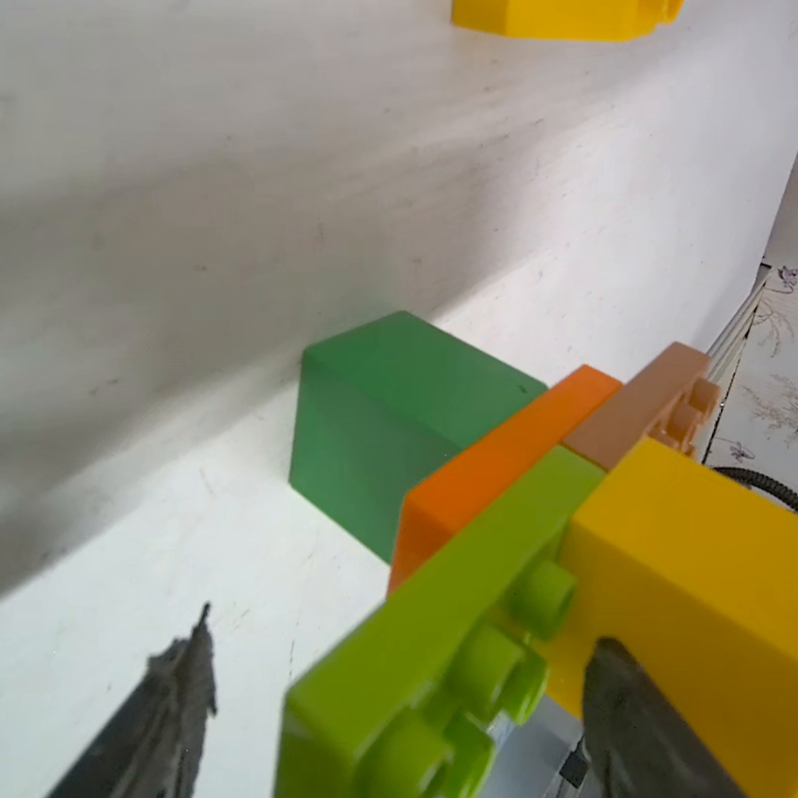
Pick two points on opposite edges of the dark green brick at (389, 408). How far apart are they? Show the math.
True span: about 4.4 cm
Opposite edges: (307, 499), (454, 338)
Span in pixels = sqrt((454 - 307)^2 + (499 - 338)^2) = 218 px
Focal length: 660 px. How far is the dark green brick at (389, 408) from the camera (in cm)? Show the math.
Distance = focal length * true span / span in pixels = 660 * 4.4 / 218 = 13.3 cm
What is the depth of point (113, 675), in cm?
11.9
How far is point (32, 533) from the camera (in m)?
0.095
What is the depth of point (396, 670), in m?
0.070
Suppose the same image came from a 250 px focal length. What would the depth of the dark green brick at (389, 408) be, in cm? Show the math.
Distance = focal length * true span / span in pixels = 250 * 4.4 / 218 = 5.0 cm
